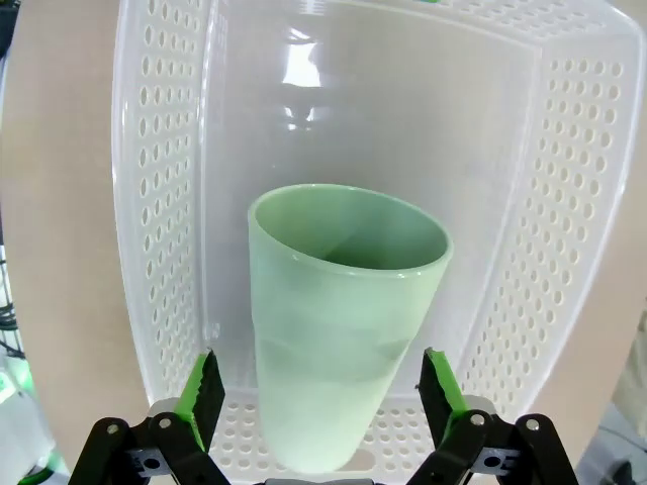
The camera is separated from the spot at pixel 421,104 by 21.4 cm.
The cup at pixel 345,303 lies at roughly 12.7 cm from the camera.
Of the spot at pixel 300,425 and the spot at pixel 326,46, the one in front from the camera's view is the spot at pixel 300,425.
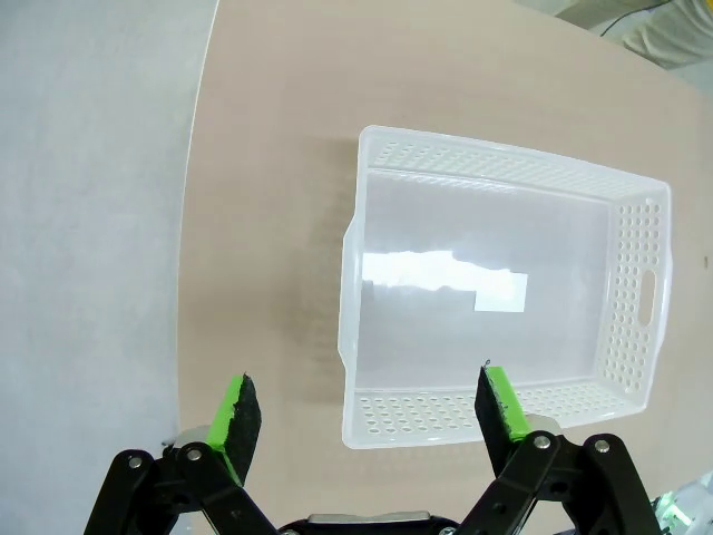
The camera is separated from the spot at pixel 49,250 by 104.1 cm.
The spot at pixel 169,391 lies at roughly 113.8 cm from the camera.
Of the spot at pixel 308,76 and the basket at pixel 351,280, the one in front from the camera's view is the basket at pixel 351,280.
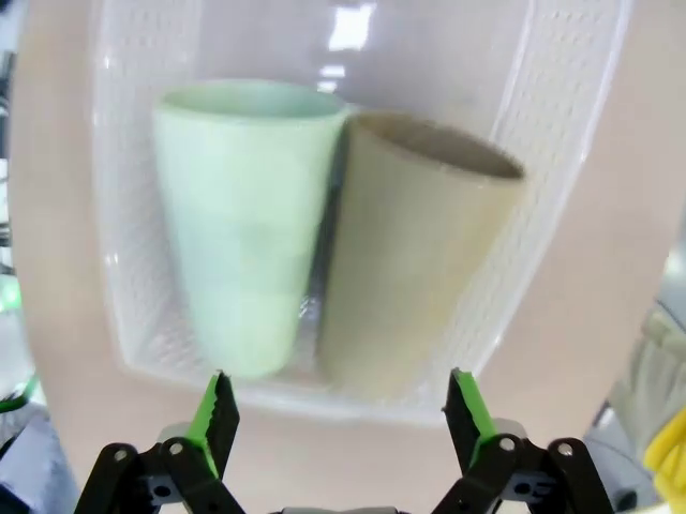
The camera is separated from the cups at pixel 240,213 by 15.1 cm.
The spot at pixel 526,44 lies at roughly 21.0 cm from the camera.
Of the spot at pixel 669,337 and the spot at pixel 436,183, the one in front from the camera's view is the spot at pixel 436,183.
